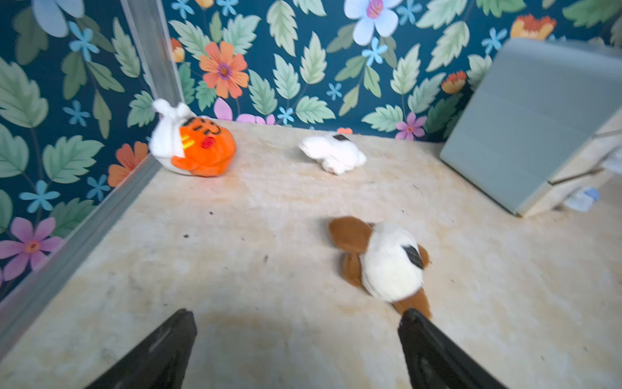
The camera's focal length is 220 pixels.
### how far do the fingers have to go forward to get to the brown-and-white plush dog at x=387, y=263
[A] 0.3 inches
[B] 2.9 inches
[C] 0.6 inches
[D] 1.4 inches
[B]

### Is the brown-and-white plush dog at x=387, y=263 leftwards compared to the claw?
[A] No
[B] Yes
[A]

### What forward advance puts the fingertips level with the white plush at x=332, y=153?
[A] 14.5 inches
[B] 9.0 inches
[B]

